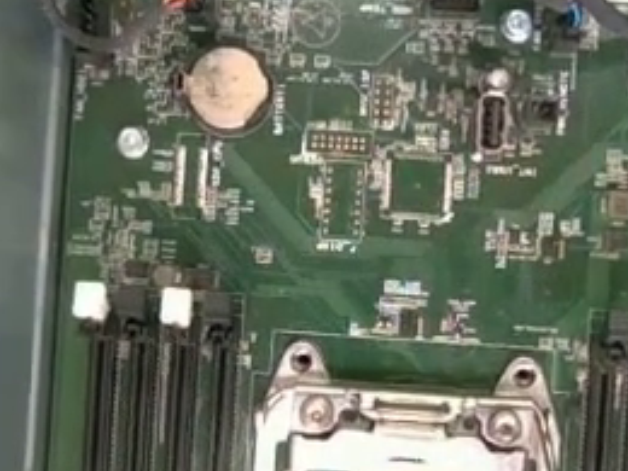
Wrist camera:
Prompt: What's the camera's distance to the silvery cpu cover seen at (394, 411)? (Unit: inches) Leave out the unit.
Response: 9.2

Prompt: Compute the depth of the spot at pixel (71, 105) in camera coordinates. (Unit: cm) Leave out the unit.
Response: 24.8

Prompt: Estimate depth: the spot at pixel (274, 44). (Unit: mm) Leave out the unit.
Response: 245

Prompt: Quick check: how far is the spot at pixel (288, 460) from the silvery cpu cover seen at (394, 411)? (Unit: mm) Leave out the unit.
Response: 29

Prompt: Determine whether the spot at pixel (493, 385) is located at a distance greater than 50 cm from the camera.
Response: no

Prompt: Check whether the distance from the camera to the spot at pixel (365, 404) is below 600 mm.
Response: yes

